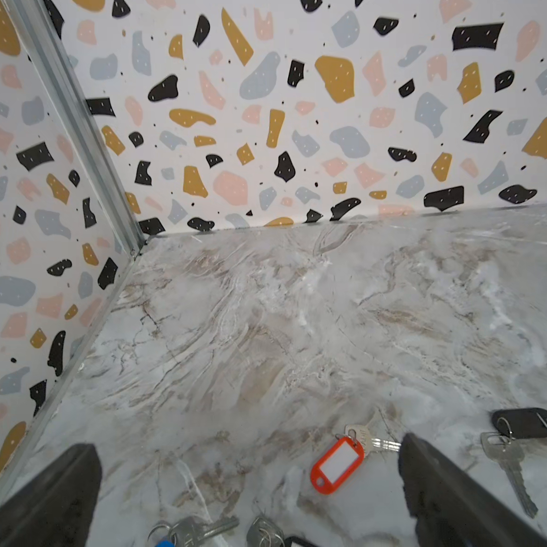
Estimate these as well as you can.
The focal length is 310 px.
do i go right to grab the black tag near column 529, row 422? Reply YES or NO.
YES
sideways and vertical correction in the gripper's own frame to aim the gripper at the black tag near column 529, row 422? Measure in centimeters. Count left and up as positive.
-22.0, -11.7
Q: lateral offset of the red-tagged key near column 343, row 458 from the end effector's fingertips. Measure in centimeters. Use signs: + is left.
-7.4
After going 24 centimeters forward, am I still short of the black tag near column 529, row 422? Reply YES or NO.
NO
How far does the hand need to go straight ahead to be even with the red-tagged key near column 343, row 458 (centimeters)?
9.9
